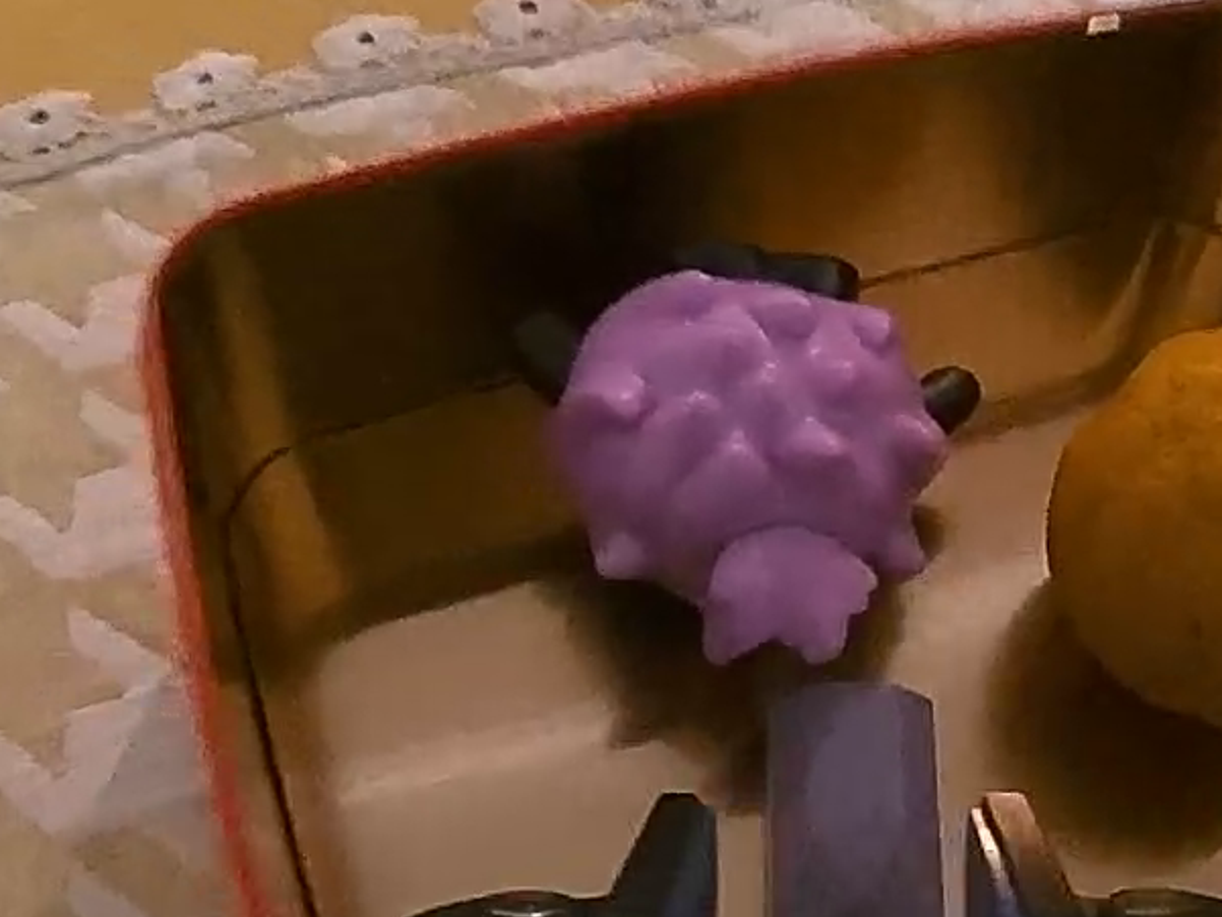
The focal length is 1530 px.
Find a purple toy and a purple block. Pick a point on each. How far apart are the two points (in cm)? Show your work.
Purple toy: at (749, 440), depth ≈ 18.5 cm
Purple block: at (850, 751), depth ≈ 19.0 cm
Gap across the image ≈ 4.1 cm
Depth gap = 19.0 - 18.5 = 0.5 cm
Straight-line distance = sqrt(gap across the image^2 + depth gap^2) = sqrt(4.1^2 + 0.5^2) = 4.1 cm
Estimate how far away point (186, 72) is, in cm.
28.6
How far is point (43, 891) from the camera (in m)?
0.19
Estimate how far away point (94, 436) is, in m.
0.23
